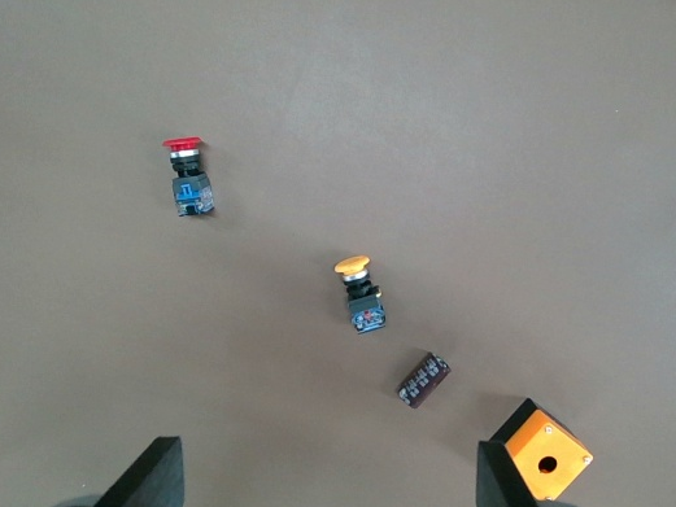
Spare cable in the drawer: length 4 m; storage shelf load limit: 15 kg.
How far apart, point to point, are pixel (363,405) and the orange box at (545,451) (millimetres)? Answer in a sentence. Between pixel (363,405) and the orange box at (545,451), the distance is 210 millimetres.
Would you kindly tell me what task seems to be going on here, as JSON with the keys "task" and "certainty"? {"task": "possibly picking up or sorting small electrical parts with a gripper", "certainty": "low"}
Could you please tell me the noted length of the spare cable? 4 m
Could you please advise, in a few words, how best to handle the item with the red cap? Grip its body gently, avoiding the cap.
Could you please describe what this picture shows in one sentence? A plain grey-brown surface holds a red-capped push button, a yellow-capped push button, a small dark cylinder with pale printing and an orange-and-black box with a round hole, with dark gripper fingers at the bottom edge.
